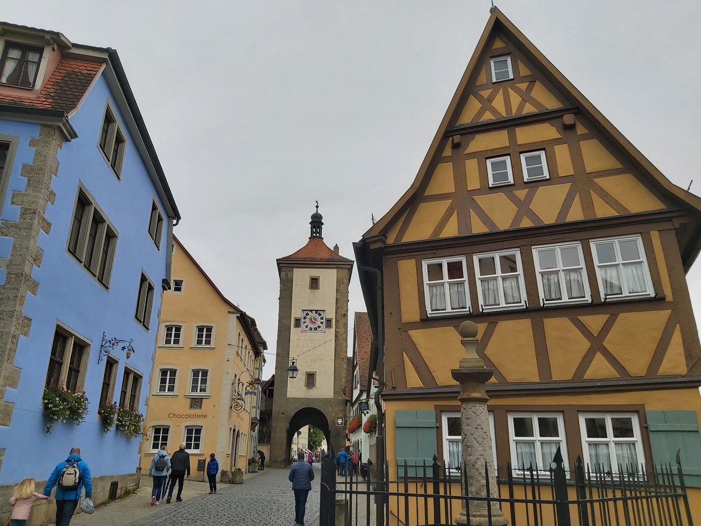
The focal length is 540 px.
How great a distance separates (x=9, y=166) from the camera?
9.53m

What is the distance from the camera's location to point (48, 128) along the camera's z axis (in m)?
9.83

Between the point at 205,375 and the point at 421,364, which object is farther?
the point at 205,375

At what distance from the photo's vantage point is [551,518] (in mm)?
9352

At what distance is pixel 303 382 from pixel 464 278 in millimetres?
32176

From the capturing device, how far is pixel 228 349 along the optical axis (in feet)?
90.7

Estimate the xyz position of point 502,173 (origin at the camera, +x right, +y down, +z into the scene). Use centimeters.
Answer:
(358, -212, 1286)

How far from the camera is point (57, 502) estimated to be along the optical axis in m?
8.15

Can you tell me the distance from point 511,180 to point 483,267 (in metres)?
2.24

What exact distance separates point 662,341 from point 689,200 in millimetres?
2849

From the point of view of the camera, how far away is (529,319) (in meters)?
11.2

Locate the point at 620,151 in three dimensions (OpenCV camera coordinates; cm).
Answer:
(588, -243, 1185)

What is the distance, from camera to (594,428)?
33.6 ft

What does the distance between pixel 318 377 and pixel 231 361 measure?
15635 millimetres

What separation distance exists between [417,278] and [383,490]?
19.1 ft

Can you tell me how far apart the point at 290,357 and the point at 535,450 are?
3319cm

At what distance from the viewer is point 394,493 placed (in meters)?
5.32

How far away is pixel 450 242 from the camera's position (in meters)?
12.3

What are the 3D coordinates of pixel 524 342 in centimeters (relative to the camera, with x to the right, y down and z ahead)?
(354, 162, 1107)

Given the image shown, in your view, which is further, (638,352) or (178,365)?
(178,365)

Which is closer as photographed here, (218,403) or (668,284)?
(668,284)

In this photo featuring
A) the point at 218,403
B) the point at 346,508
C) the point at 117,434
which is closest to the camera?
the point at 346,508

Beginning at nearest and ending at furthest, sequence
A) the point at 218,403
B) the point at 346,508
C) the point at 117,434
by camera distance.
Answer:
the point at 346,508 → the point at 117,434 → the point at 218,403
